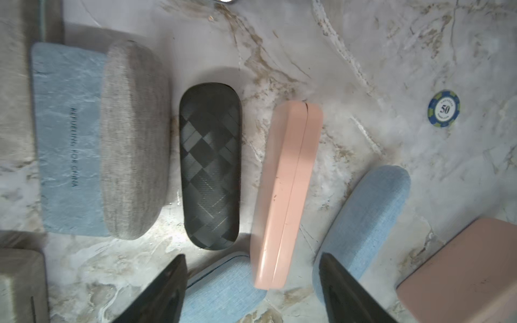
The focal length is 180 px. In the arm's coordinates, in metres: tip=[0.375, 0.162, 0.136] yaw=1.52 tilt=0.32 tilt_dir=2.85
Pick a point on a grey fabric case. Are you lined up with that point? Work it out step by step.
Grey fabric case: at (133, 140)
Going straight down, the gripper lands at: (247, 189)
Error right in the picture ≈ -0.090 m
Error up in the picture ≈ 0.058 m
Picture right, in the arm's axes = (cos(yaw), sin(yaw)) = (cos(1.52), sin(1.52)) = (0.051, 0.999)
Picture up, in the arm's axes = (-sin(yaw), cos(yaw)) = (-0.999, 0.051)
Move = error right · picture right + error up · picture up = -0.090 · (0.051, 0.999) + 0.058 · (-0.999, 0.051) = (-0.063, -0.087) m
Goal = tip + move = (0.375, 0.162) + (-0.063, -0.087) = (0.312, 0.075) m
Distance to move = √((-0.063)² + (-0.087)²) = 0.107 m
Lined up (within 0.02 m)? 0.107 ≥ 0.02, so no
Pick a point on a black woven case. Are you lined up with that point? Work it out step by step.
Black woven case: at (209, 165)
Going straight down, the gripper lands at: (247, 189)
Error right in the picture ≈ -0.038 m
Error up in the picture ≈ 0.035 m
Picture right, in the arm's axes = (cos(yaw), sin(yaw)) = (cos(1.52), sin(1.52)) = (0.051, 0.999)
Picture up, in the arm's axes = (-sin(yaw), cos(yaw)) = (-0.999, 0.051)
Move = error right · picture right + error up · picture up = -0.038 · (0.051, 0.999) + 0.035 · (-0.999, 0.051) = (-0.037, -0.036) m
Goal = tip + move = (0.375, 0.162) + (-0.037, -0.036) = (0.338, 0.126) m
Distance to move = √((-0.037)² + (-0.036)²) = 0.052 m
Lined up (within 0.02 m)? 0.052 ≥ 0.02, so no
